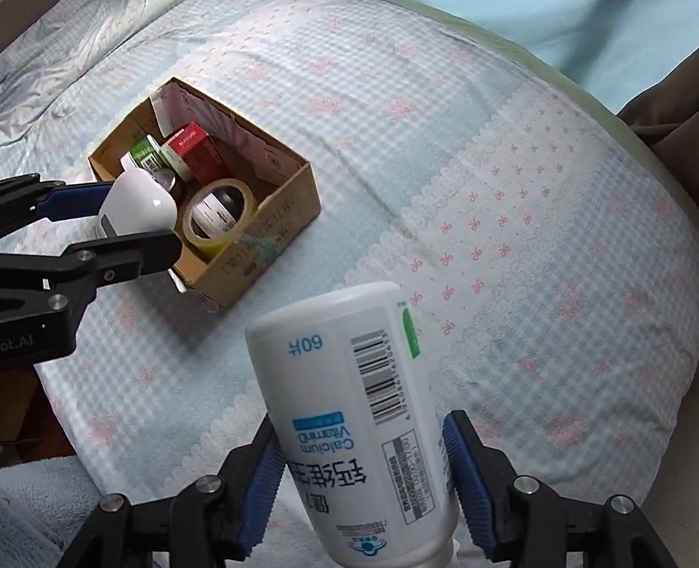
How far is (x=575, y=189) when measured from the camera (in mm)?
372

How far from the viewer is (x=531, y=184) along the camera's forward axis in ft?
1.245

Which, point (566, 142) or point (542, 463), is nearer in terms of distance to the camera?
point (542, 463)

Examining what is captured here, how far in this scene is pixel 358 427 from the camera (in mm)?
77

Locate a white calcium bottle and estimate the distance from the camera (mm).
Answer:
(359,441), 77 mm

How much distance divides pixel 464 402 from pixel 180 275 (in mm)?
308

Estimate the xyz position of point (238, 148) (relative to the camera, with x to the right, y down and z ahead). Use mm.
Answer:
(-144, -180, 412)

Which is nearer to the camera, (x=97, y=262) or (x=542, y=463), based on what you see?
(x=97, y=262)

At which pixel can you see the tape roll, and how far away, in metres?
(219,214), 0.364 metres

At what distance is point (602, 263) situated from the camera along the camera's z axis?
34.8 centimetres

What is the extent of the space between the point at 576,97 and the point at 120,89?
0.875m

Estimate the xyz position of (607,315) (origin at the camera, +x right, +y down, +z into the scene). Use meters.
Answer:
(0.315, 0.027, 0.335)

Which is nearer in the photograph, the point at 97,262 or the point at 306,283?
the point at 97,262

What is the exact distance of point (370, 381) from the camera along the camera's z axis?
0.260 feet

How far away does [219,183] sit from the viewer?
14.99 inches

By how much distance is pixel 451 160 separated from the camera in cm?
39.9

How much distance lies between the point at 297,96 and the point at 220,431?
1.491ft

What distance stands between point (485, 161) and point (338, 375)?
0.402 meters

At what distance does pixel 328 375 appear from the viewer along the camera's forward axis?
0.257 ft
